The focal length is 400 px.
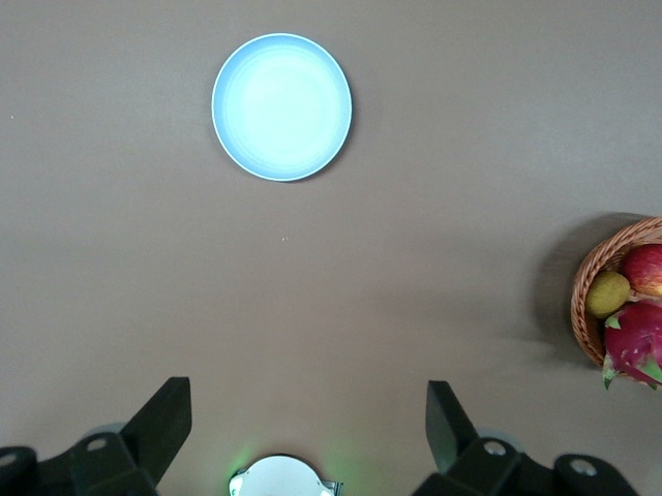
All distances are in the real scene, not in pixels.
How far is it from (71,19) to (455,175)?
60.4 centimetres

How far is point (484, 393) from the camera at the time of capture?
0.666 meters

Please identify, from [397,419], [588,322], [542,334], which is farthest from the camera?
[397,419]

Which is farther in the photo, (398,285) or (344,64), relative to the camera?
(398,285)

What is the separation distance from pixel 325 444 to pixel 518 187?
53.4 centimetres

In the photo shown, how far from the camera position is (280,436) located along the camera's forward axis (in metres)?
0.703

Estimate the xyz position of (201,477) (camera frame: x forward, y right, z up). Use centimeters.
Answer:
(73.0, -24.4, -41.4)

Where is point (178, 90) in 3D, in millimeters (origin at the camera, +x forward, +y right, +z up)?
(590, -231, 240)

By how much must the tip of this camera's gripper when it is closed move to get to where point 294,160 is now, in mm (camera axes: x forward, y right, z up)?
(427, -49, 198)

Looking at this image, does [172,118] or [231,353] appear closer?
[172,118]

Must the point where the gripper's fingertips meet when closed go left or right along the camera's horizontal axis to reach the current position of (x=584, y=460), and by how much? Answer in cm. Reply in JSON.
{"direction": "right", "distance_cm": 7.2}

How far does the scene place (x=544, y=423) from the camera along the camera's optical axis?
26.46 inches

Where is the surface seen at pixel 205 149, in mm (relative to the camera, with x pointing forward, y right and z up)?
(606, -195, 157)

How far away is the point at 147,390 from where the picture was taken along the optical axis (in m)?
0.697

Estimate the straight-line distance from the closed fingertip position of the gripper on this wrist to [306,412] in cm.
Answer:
56.9

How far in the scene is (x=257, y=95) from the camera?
1.902ft

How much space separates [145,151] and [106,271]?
8.25 inches

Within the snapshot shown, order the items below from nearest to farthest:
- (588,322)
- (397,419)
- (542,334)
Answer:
(588,322)
(542,334)
(397,419)

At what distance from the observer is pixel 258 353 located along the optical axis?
0.672 metres

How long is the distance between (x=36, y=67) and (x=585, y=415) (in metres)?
1.028

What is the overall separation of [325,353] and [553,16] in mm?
598

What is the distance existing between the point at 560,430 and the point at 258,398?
51.7 centimetres

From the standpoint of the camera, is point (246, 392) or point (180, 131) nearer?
point (180, 131)

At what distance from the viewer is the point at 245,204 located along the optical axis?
62.0 cm

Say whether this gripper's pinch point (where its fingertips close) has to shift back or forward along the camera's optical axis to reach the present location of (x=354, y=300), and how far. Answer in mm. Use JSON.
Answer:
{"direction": "forward", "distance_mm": 480}

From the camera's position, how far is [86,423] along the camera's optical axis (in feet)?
2.354

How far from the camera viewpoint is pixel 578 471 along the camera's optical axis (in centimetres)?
9.4
